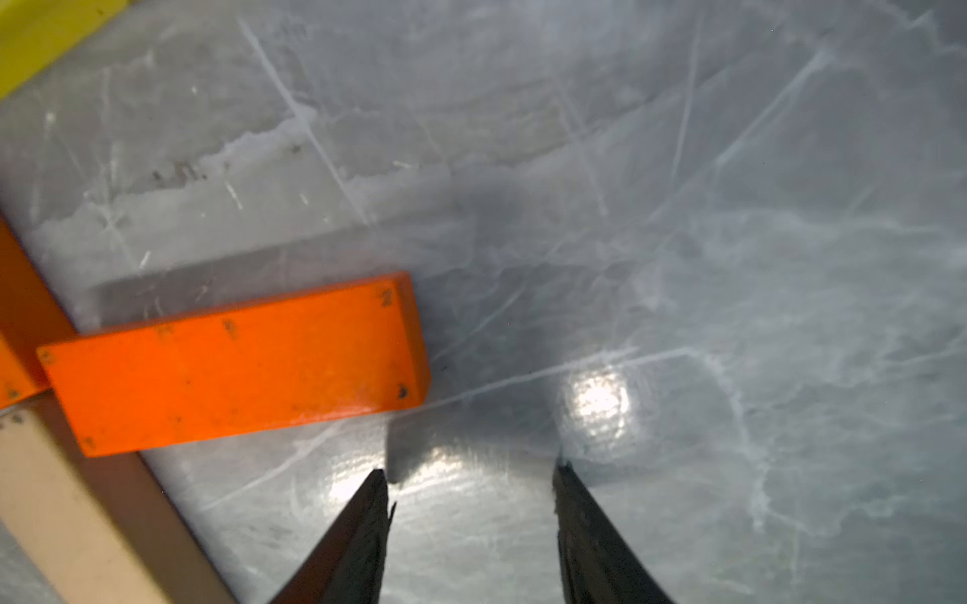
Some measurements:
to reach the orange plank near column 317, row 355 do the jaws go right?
nope
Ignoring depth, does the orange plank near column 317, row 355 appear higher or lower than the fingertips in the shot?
higher
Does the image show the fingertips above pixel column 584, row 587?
yep
